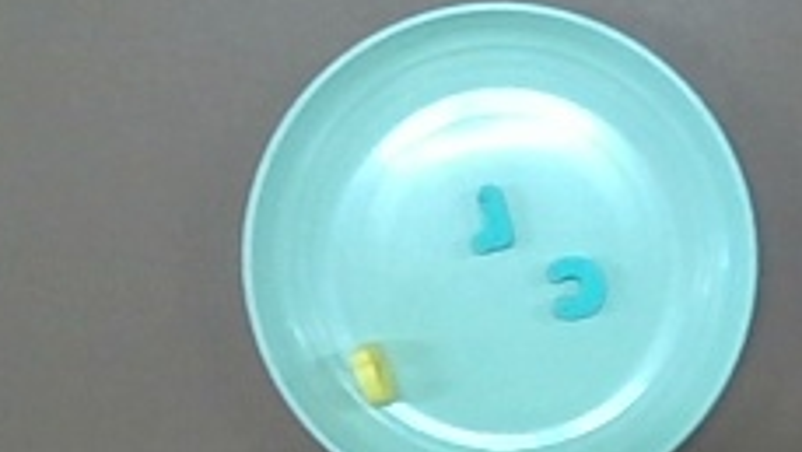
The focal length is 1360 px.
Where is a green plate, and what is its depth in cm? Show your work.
Pixel: (464, 96)
Endpoints: (243, 261), (758, 261)
Apparent size = 758 − 243 = 515 px
Actual size ≈ 19.9 cm
Depth = focal length × actual size / apparent size = 1360 × 19.9 / 515 = 52.6 cm
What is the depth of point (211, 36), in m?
0.539
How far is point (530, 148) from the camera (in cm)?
53.4
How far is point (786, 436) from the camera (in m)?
0.555
